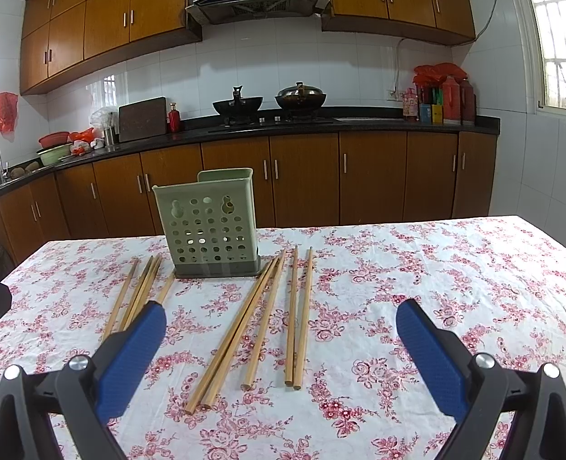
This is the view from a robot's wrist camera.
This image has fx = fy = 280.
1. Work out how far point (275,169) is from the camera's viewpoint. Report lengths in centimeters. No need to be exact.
148 cm.
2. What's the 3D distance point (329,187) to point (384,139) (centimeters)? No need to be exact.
42 cm.
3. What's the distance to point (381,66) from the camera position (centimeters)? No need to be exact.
173 cm.
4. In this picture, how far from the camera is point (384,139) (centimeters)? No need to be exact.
143 cm.
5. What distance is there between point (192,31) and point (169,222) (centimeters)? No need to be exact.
172 cm.
